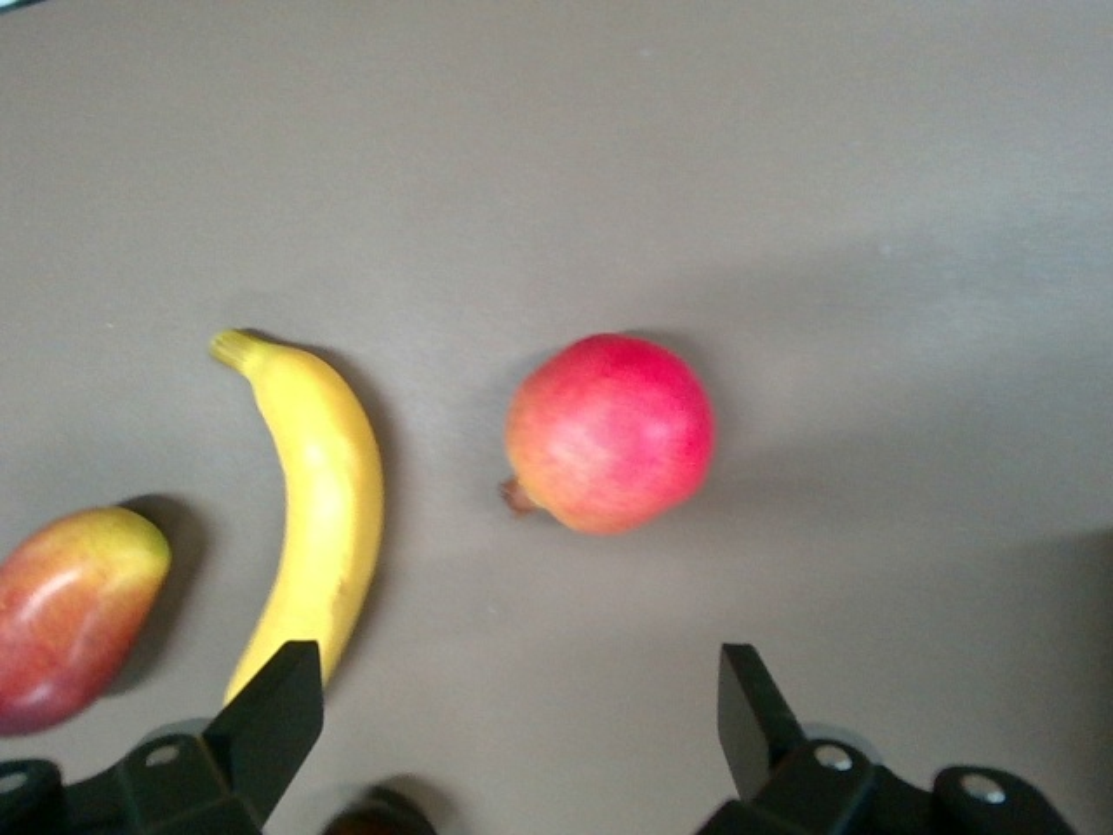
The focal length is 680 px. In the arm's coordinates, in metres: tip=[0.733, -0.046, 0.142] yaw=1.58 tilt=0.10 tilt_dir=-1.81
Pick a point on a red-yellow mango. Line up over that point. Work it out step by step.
Red-yellow mango: pixel (70, 609)
Going straight down, the gripper lands at: (571, 542)
Offset right in the picture: about -0.206 m
Offset up in the picture: about -0.019 m
Picture right, in the arm's axes = (cos(yaw), sin(yaw)) = (cos(1.58), sin(1.58)) = (-0.009, 1.000)
Picture up, in the arm's axes = (-sin(yaw), cos(yaw)) = (-1.000, -0.009)
Move = offset right * picture right + offset up * picture up = -0.206 * (-0.009, 1.000) + (-0.019) * (-1.000, -0.009) = (0.021, -0.206) m
New position = tip + move = (0.733, -0.046) + (0.021, -0.206) = (0.754, -0.252) m
Length of the move = sqrt(0.021^2 + (-0.206)^2) = 0.207 m
Lined up before the move (within 0.02 m)? 0.207 >= 0.02, so no
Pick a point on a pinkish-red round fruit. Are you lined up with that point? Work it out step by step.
Pinkish-red round fruit: pixel (609, 434)
Going straight down, the gripper lands at: (571, 542)
Offset right in the picture: about 0.021 m
Offset up in the picture: about 0.055 m
Picture right, in the arm's axes = (cos(yaw), sin(yaw)) = (cos(1.58), sin(1.58)) = (-0.009, 1.000)
Picture up, in the arm's axes = (-sin(yaw), cos(yaw)) = (-1.000, -0.009)
Move = offset right * picture right + offset up * picture up = 0.021 * (-0.009, 1.000) + 0.055 * (-1.000, -0.009) = (-0.055, 0.021) m
New position = tip + move = (0.733, -0.046) + (-0.055, 0.021) = (0.678, -0.025) m
Length of the move = sqrt((-0.055)^2 + 0.021^2) = 0.059 m
Lined up (within 0.02 m)? 0.059 >= 0.02, so no
